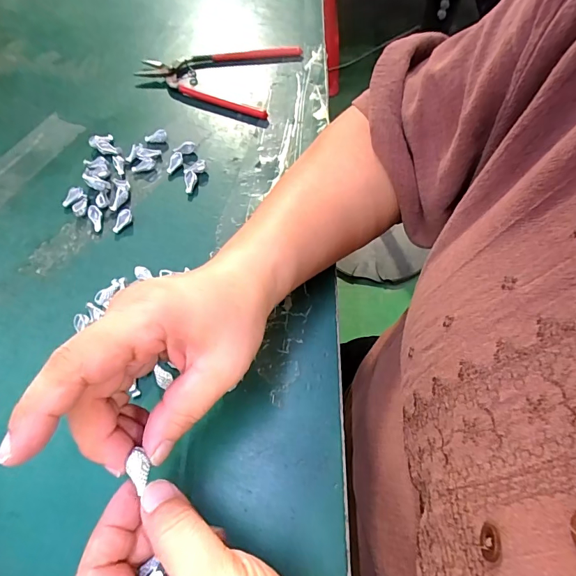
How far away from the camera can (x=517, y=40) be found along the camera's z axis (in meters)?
0.192

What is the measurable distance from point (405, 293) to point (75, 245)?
937mm

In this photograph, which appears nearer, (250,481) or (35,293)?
(250,481)

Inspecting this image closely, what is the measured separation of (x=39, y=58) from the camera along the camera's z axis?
42.8 cm

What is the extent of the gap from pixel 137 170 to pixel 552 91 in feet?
1.013

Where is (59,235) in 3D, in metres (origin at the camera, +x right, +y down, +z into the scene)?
(-0.186, -0.043, 0.327)

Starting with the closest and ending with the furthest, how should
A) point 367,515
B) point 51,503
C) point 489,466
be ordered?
point 489,466, point 51,503, point 367,515

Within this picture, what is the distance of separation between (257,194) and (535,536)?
286 mm

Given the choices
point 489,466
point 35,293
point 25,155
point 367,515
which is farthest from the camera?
point 25,155

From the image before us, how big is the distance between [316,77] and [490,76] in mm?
254

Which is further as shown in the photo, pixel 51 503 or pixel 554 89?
pixel 51 503

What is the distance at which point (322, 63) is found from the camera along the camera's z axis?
0.434 m

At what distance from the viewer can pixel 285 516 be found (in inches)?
9.16

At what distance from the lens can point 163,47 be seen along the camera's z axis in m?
0.450

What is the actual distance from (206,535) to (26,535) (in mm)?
137

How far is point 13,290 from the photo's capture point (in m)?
0.306

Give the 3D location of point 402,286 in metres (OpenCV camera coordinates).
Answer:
(0.317, -0.005, 1.118)

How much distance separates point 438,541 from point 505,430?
0.064 meters

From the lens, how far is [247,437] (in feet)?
0.831

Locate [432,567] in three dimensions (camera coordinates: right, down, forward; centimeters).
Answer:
(6.7, 12.8, 18.5)

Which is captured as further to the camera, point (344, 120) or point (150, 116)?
point (150, 116)

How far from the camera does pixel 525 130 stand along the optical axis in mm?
184

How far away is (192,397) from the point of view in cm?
18.9
